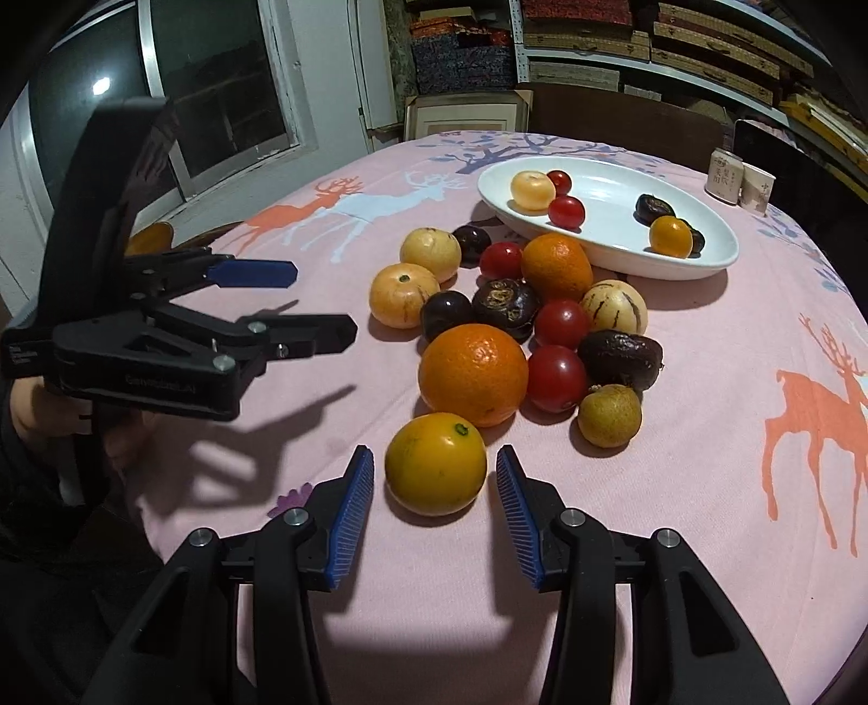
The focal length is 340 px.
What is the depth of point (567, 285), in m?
0.171
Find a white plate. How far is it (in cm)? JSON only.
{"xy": [601, 229], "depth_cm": 25.4}
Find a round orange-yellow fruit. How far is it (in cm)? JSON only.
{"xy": [474, 368], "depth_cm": 12.1}
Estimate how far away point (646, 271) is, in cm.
18.2
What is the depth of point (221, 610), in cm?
4.7
